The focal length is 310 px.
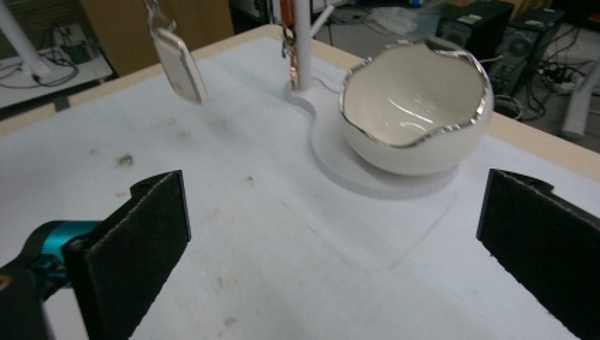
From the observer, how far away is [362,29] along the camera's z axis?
2.227 metres

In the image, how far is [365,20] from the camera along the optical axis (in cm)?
233.4

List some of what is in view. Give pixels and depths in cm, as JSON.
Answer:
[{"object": "bowl", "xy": [413, 115], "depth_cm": 33.6}]

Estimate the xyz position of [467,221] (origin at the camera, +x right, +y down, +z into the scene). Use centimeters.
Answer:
(15.3, 4.8, 27.9)

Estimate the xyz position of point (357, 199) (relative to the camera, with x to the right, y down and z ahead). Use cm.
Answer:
(5.6, 2.9, 30.4)

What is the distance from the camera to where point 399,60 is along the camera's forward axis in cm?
31.3

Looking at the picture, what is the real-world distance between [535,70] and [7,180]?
1.979m

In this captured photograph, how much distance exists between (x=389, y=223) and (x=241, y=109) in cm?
25.4

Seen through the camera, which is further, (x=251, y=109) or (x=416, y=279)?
(x=251, y=109)

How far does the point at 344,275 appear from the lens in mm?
249

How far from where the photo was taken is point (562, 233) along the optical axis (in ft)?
0.222

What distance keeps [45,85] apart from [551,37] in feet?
8.438

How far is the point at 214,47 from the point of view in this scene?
62.1 cm

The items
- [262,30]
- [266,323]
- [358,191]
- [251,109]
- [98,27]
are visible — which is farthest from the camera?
[98,27]

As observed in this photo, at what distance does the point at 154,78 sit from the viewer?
0.503 meters

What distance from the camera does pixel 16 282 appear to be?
0.054m

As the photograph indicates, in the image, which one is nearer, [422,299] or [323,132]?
[422,299]

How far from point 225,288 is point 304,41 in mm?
289
